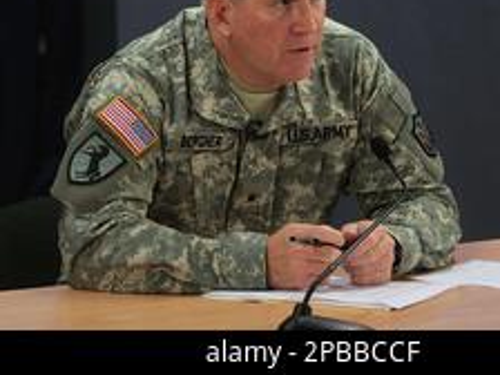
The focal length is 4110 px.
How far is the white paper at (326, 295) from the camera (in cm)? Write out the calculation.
Edges: (211, 293), (438, 295)
Physical size across the line of sight ≈ 28.2 cm
Apparent size = √((438 − 211)² + (295 − 293)²) = 227 px
Distance from the camera = focal length × physical size ÷ apparent size = 4110 × 28.2 ÷ 227 = 510.6 cm
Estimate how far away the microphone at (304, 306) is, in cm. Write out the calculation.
Edges: (408, 191), (303, 329)
Physical size across the line of sight ≈ 18.7 cm
Apparent size = √((408 − 303)² + (329 − 191)²) = 173 px
Distance from the camera = focal length × physical size ÷ apparent size = 4110 × 18.7 ÷ 173 = 444.3 cm
